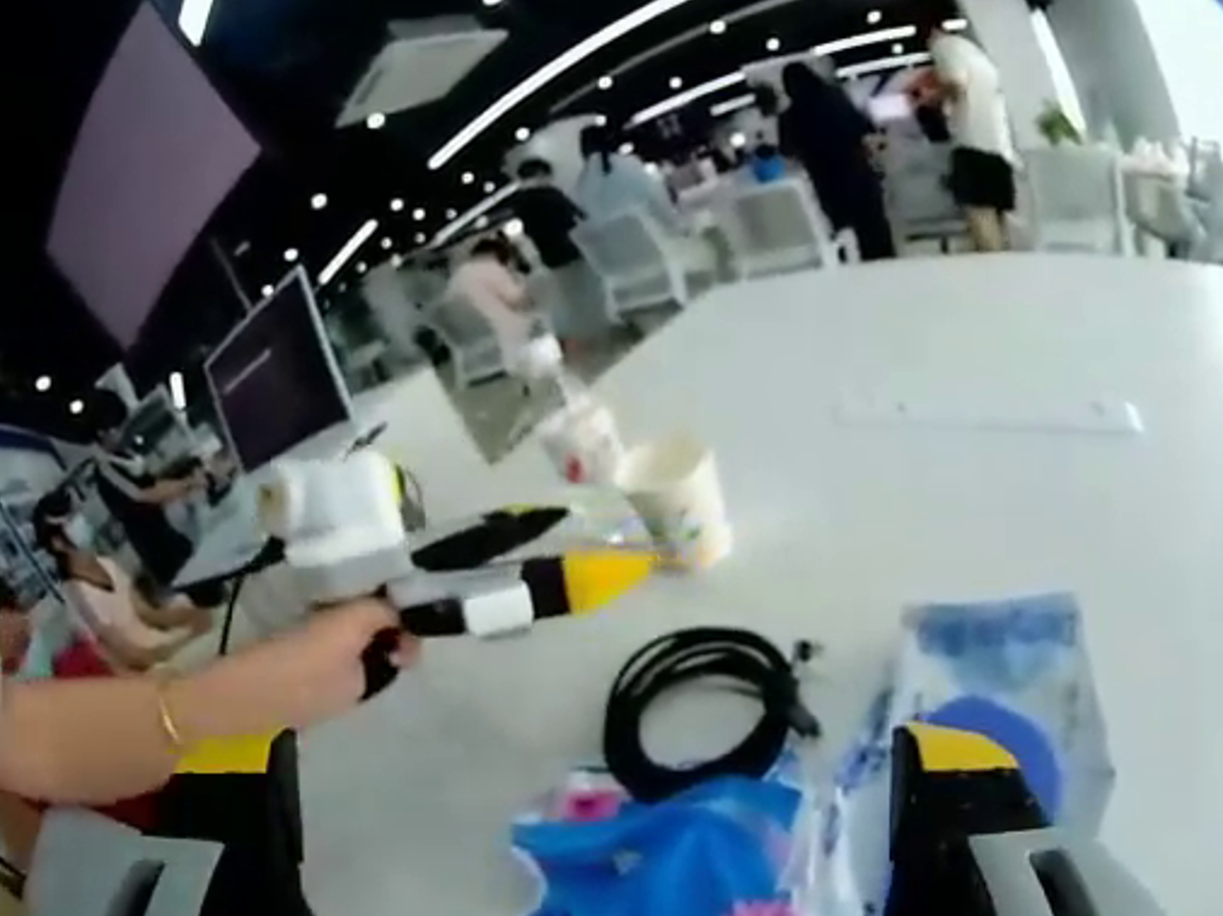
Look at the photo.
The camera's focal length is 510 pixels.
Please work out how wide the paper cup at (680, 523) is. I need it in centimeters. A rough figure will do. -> approximately 6 cm
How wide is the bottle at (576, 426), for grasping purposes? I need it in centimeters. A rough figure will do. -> approximately 5 cm
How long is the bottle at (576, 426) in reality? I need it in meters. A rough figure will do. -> approximately 0.12 m
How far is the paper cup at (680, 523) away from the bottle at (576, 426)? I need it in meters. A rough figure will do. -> approximately 0.11 m
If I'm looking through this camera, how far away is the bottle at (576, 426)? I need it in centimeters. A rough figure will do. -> approximately 37 cm
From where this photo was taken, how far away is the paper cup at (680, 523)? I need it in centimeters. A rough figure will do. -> approximately 33 cm
